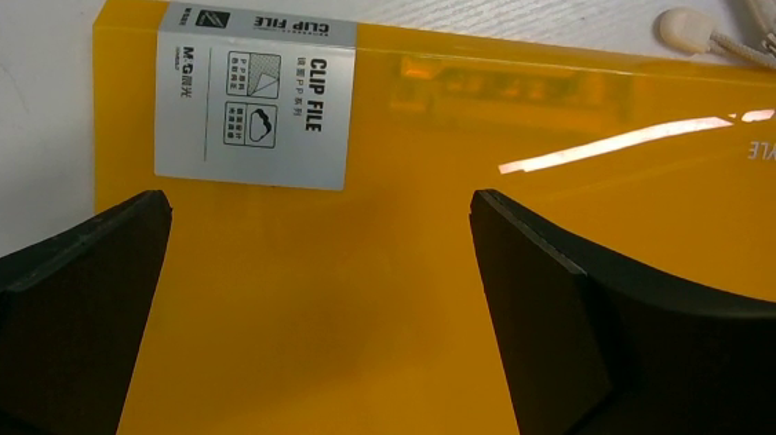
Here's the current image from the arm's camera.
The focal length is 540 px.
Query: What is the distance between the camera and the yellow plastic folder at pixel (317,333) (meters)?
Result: About 0.216 m from the camera.
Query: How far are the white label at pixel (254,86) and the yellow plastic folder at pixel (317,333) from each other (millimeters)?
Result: Roughly 102 mm in a straight line.
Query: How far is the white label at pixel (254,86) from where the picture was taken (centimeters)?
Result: 19.3 cm from the camera.
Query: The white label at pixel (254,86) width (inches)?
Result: 2.8 in wide.
